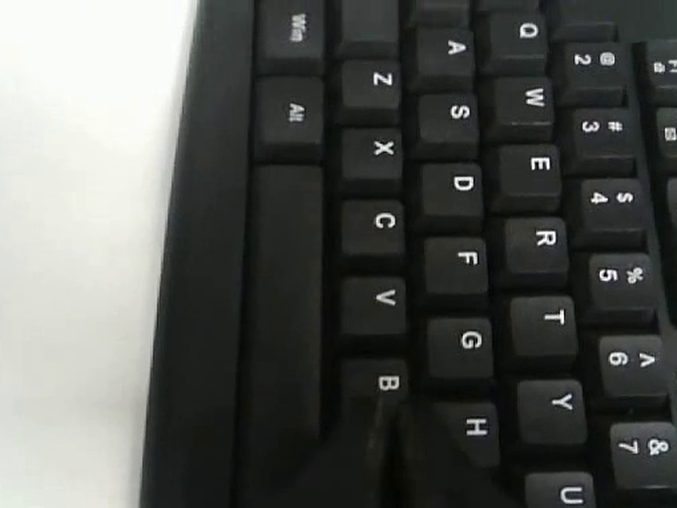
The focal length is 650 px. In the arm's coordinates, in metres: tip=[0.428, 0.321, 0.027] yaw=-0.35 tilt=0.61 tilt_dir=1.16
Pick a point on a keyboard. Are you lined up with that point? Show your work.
Keyboard: at (464, 186)
Spot straight below the gripper: (385, 474)
Error right in the image: about 0.018 m
Error up in the image: about 0.066 m
Image right, in the arm's axes = (cos(yaw), sin(yaw)) = (cos(-0.35), sin(-0.35)) = (0.939, -0.343)
Image up, in the arm's axes = (-sin(yaw), cos(yaw)) = (0.343, 0.939)
Move = error right * image right + error up * image up = 0.018 * (0.939, -0.343) + 0.066 * (0.343, 0.939) = (0.040, 0.056) m
Goal = tip + move = (0.428, 0.321) + (0.040, 0.056) = (0.468, 0.377) m
Length of the move = sqrt(0.040^2 + 0.056^2) = 0.069 m
Lined up (within 0.02 m)? 0.069 >= 0.02, so no
